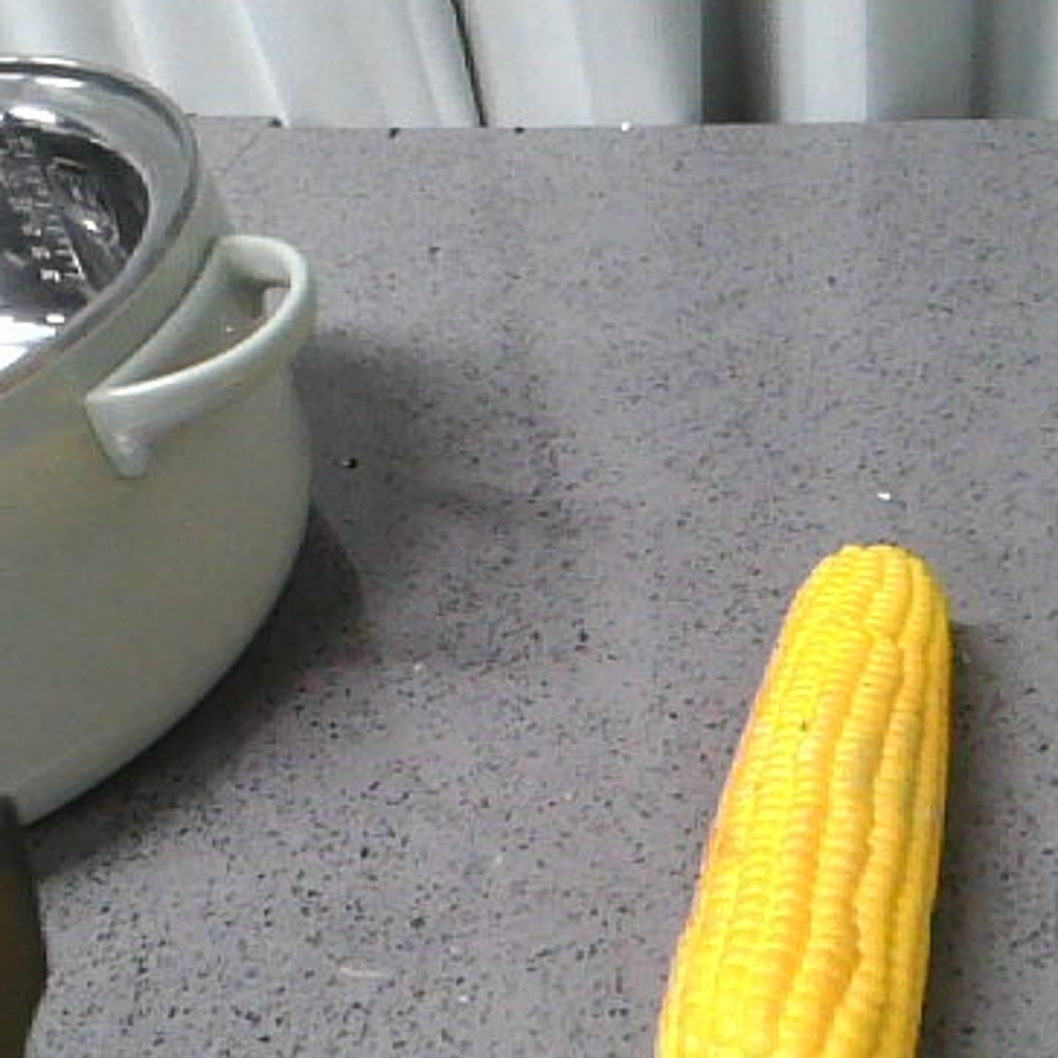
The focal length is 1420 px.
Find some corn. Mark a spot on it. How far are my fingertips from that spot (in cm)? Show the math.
Where the fingertips would meet: pixel (549, 882), depth ≈ 11.7 cm
Corn: pixel (792, 1012), depth ≈ 26.3 cm
Forward = object depth - fingertip depth = 26.3 - 11.7 = 14.6 cm
Right of the fingertips ≈ 4.5 cm
Down from the fingertips ≈ 6.3 cm
Straight-line distance = √(forward² + right² + down²) = √(14.6² + 4.5² + 6.3²) = 16.5 cm
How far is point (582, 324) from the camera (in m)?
0.535
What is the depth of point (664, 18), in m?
0.636
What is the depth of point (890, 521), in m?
0.427
